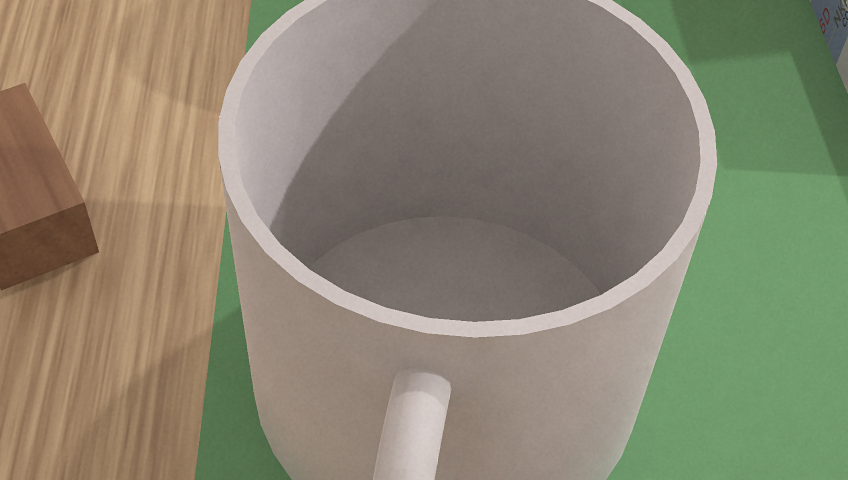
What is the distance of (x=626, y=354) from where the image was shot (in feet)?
0.760

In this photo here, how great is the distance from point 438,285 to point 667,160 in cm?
7.7

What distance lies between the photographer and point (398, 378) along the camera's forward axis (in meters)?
0.217

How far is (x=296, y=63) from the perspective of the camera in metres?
0.258

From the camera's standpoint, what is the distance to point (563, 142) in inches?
11.41

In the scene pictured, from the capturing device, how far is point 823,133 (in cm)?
35.2

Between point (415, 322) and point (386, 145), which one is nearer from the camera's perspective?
point (415, 322)

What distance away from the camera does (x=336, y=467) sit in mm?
259

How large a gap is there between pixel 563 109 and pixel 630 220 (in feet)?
0.094

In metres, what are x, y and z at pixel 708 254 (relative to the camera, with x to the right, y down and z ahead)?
(0.073, 0.004, 0.326)

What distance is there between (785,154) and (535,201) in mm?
81

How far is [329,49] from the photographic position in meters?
0.264

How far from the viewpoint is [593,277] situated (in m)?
0.312

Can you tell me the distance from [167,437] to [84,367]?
0.092 feet

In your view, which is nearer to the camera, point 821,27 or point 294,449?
point 294,449

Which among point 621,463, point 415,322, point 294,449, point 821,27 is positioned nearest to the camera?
point 415,322

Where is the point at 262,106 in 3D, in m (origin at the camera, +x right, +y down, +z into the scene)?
(-0.032, -0.026, 0.252)

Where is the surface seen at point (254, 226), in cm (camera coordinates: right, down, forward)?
(-2.9, -0.2, 21.9)

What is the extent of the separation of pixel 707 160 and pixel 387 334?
0.223 feet

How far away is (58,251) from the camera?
31.3 cm

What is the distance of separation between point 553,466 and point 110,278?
12.6cm

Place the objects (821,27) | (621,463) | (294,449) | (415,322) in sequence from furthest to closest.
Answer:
1. (821,27)
2. (621,463)
3. (294,449)
4. (415,322)
